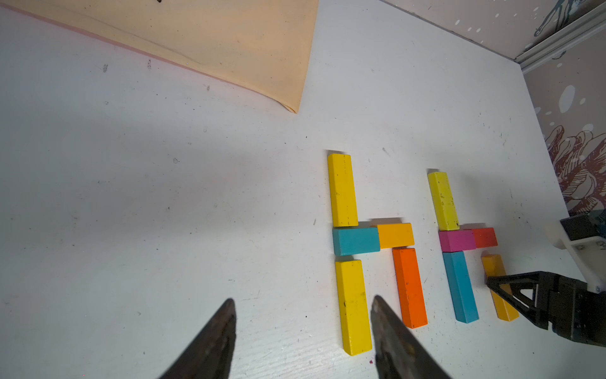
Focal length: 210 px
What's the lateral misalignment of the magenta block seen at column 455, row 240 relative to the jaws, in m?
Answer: 0.238 meters right to line up with the magenta block seen at column 455, row 240.
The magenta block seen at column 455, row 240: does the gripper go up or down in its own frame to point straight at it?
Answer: In the gripper's frame, pointing straight at the magenta block seen at column 455, row 240 requires the gripper to move down.
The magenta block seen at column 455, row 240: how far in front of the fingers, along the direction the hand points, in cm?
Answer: Roughly 19.5 centimeters.
